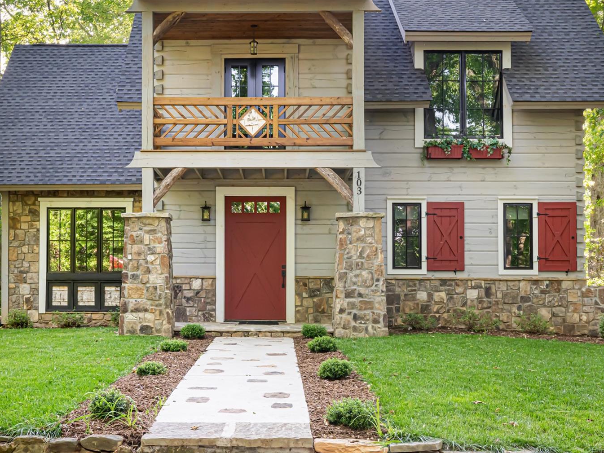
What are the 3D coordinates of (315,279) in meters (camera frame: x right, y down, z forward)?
(0.26, 0.99, 11.26)

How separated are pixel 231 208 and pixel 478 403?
22.4ft

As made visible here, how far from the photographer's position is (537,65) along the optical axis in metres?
11.6

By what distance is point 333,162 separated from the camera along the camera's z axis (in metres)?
9.65

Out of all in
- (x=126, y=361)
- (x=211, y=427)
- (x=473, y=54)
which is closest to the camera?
(x=211, y=427)

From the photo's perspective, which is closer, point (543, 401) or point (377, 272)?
point (543, 401)

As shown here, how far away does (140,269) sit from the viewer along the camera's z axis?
9857 mm

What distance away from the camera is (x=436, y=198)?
11.3 meters

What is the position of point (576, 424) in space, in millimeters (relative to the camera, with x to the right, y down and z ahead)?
(2289, 1647, 5002)

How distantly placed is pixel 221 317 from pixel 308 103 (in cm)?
431

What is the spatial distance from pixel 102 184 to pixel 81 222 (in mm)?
1002

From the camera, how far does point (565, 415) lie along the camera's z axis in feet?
17.1

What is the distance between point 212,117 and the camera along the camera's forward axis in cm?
1031

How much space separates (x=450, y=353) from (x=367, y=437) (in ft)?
12.5

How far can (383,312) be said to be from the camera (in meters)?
9.75

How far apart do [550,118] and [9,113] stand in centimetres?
1143

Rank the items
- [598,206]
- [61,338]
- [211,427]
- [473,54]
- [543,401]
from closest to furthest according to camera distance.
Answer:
[211,427], [543,401], [61,338], [473,54], [598,206]

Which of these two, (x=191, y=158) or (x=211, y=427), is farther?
(x=191, y=158)

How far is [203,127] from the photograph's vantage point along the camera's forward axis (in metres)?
10.5

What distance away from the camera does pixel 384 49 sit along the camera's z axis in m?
12.0

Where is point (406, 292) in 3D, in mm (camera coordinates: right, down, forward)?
(1962, 1243, 11258)

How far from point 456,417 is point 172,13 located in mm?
7705
